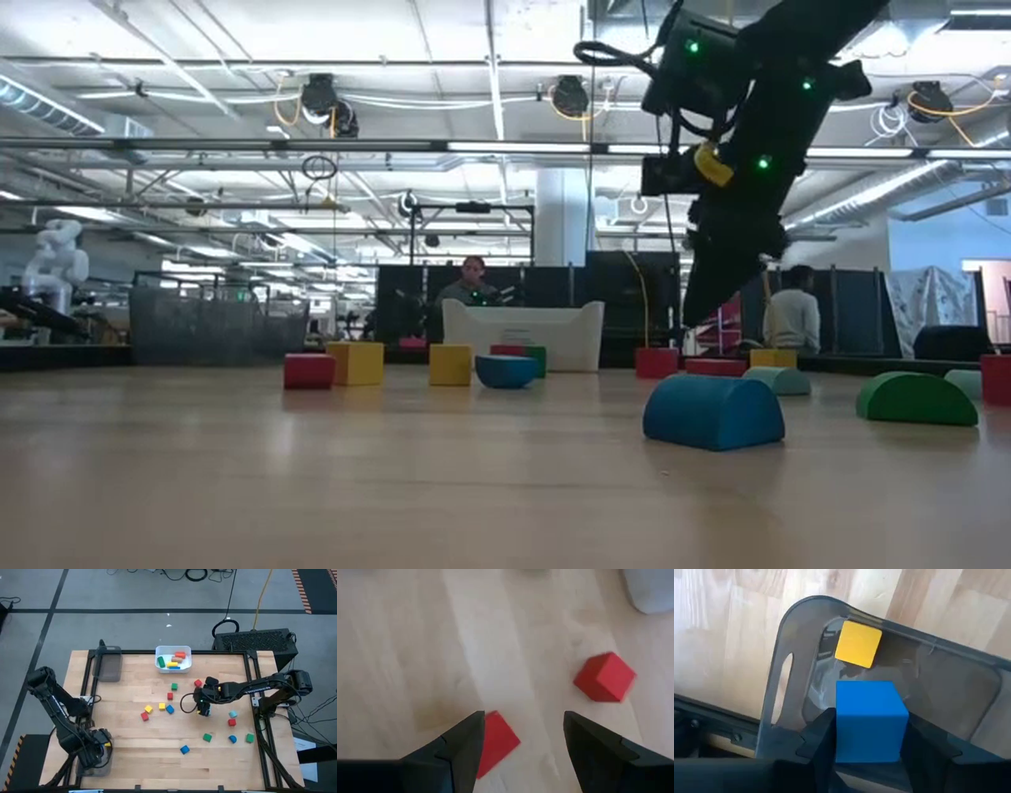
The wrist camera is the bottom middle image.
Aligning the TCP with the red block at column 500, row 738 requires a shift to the left.
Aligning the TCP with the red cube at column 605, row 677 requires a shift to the right.
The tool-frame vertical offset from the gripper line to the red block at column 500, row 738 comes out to 2.8 cm down.
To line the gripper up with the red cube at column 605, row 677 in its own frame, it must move 0.6 cm up.
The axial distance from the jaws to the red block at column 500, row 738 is 2.0 cm.
